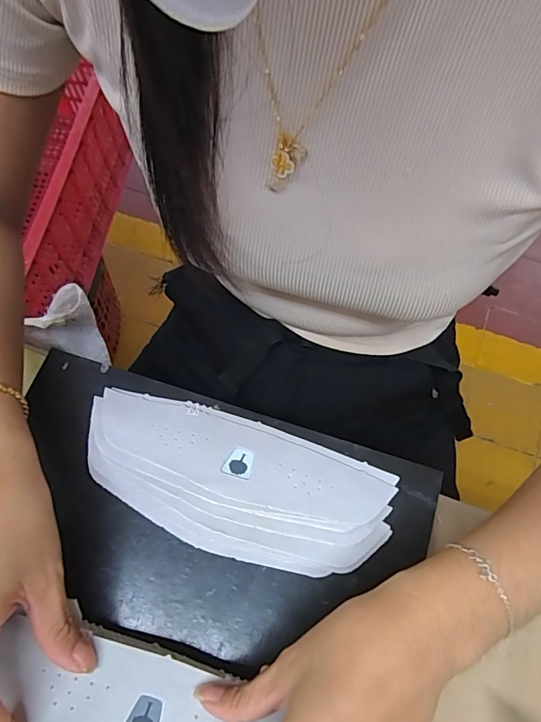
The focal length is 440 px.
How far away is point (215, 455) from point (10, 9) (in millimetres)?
245

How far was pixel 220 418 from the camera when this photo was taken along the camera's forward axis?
296 millimetres

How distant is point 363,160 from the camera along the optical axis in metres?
0.214

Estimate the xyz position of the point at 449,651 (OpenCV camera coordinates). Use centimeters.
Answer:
(8.2, 13.5, 18.4)

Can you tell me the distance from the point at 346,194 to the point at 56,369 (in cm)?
23.4

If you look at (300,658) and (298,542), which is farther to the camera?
(298,542)

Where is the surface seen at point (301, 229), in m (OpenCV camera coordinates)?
(0.018, -0.070, 0.252)

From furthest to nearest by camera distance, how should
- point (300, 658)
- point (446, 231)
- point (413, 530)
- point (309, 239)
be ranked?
point (413, 530) → point (309, 239) → point (446, 231) → point (300, 658)

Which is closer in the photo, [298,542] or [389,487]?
[298,542]

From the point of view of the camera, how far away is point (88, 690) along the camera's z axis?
0.701 feet

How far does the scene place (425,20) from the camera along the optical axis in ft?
0.576

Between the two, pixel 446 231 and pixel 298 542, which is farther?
pixel 298 542

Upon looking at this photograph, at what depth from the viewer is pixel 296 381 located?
1.300 feet

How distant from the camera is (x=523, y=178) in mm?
205

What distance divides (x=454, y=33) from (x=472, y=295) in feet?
0.467

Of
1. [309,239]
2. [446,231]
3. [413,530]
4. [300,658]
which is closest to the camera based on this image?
[300,658]

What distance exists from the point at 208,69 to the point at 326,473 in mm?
222

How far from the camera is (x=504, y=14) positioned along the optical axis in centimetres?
16.9

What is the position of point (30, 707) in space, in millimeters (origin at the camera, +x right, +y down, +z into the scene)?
(-122, 177, 207)

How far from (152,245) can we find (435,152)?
1.256 metres

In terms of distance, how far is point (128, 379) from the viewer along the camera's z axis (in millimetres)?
325

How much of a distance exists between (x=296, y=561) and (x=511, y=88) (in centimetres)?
25.5

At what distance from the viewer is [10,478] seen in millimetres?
218
